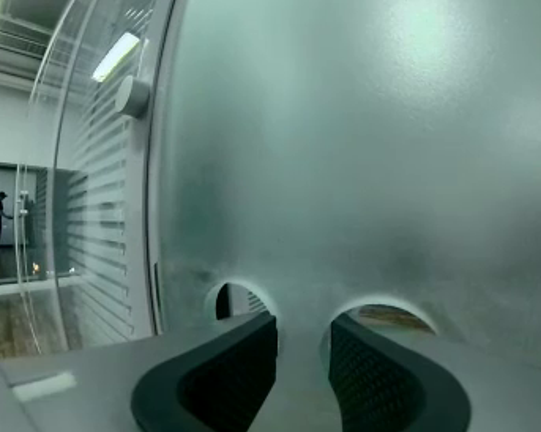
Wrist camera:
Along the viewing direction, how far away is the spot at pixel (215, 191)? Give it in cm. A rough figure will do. 15 cm
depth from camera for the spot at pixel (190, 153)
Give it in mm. 161 mm
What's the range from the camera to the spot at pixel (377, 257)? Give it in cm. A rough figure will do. 11 cm
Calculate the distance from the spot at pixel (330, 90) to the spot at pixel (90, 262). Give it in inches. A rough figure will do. 14 in
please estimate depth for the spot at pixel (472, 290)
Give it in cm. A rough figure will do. 7 cm
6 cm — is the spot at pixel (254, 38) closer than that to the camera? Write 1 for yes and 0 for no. 0
